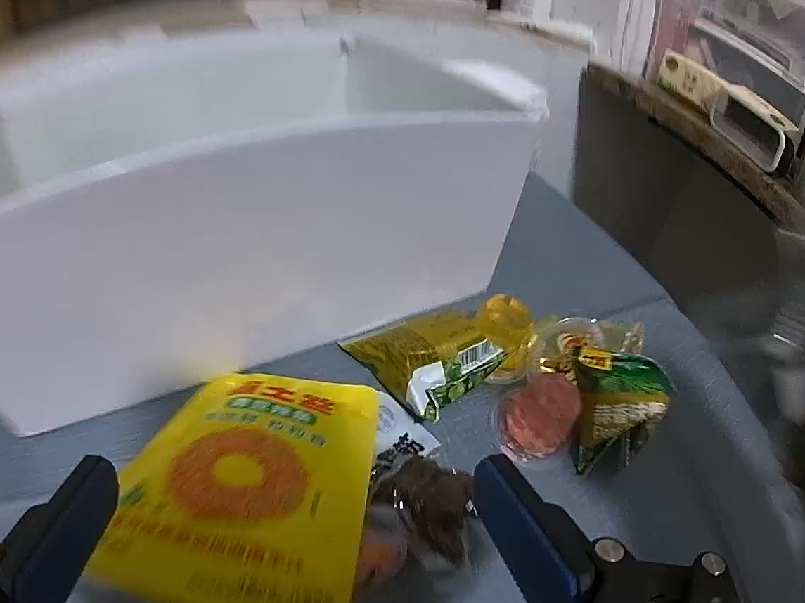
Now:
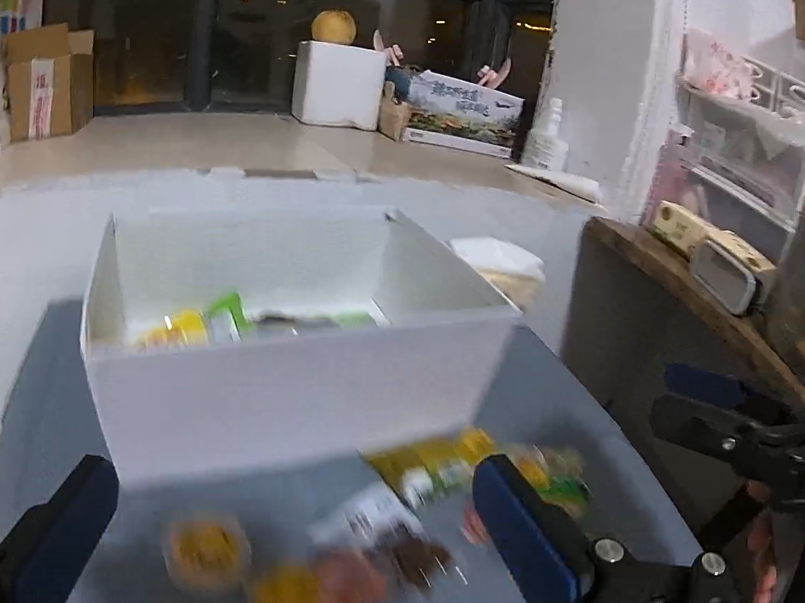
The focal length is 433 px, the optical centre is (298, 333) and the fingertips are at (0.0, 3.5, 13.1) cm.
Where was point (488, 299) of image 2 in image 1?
[487, 104]
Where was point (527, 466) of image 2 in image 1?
[578, 343]
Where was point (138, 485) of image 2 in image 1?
[41, 424]
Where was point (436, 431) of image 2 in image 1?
[445, 304]
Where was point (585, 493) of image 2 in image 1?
[663, 377]
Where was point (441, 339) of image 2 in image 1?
[433, 146]
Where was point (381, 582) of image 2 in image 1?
[386, 547]
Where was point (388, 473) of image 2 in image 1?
[383, 369]
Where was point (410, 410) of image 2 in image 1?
[402, 269]
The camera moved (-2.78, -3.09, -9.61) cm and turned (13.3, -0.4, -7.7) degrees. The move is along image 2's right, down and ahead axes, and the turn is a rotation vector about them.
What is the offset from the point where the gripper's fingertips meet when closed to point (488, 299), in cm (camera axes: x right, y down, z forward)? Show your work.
Same point in image 1: (487, 104)
Lens distortion: too large to triangulate
Depth ≈ 31.3 cm
Right of the camera ≈ 14.8 cm
Down from the camera ≈ -2.6 cm
Offset = (right, down, depth) - fingertips = (14.8, -2.6, 31.3) - (0.0, 3.5, 13.1) = (14.8, -6.1, 18.2) cm
Between the fingers? no
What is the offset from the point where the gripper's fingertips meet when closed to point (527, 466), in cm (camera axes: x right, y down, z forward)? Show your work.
Same point in image 1: (578, 343)
Lens distortion: large, but it has little effect on this depth
Without the rotation = (578, 343) rotated by (-13.3, 0.4, 7.7) degrees = (584, 486)
Parallax in x = 584 - 527 = 57 px
Pixels from centre = 584 - 298 = 286 px
Depth = (focal length * move right - pixels from centre * move ahead) / parallax = (433 * (-2.78) - 286 * (-9.61)) / 57 = (-1203.74 - (-2748.46)) / 57 = 1544.72 / 57 = 27.1 cm
Right of the camera ≈ 16.6 cm
Down from the camera ≈ 9.7 cm
Offset = (right, down, depth) - fingertips = (16.6, 9.7, 27.1) - (0.0, 3.5, 13.1) = (16.6, 6.2, 14.0) cm
Between the fingers? no
